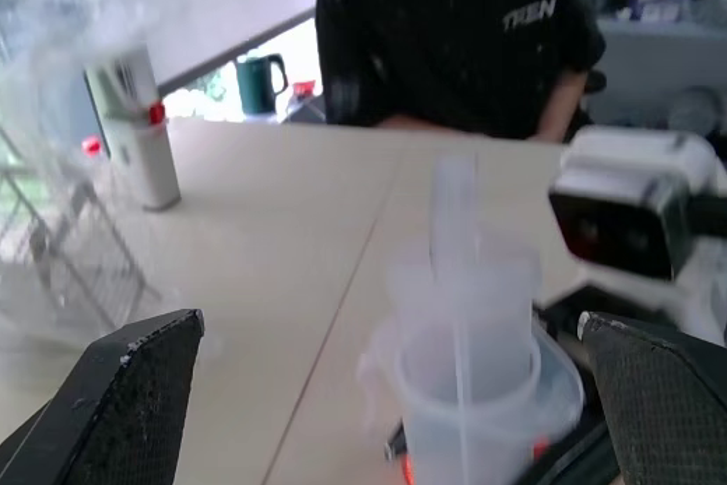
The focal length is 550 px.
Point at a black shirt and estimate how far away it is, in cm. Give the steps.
Pixel: (464, 45)
Edges: (319, 44), (603, 44)
Span in pixels = 603 - 319 = 284 px
Physical span: about 48.3 cm
Distance from the camera = focal length * physical span / span in pixels = 550 * 48.3 / 284 = 93.5 cm
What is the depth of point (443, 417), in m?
0.13
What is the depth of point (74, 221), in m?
0.34
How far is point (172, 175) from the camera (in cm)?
60.2
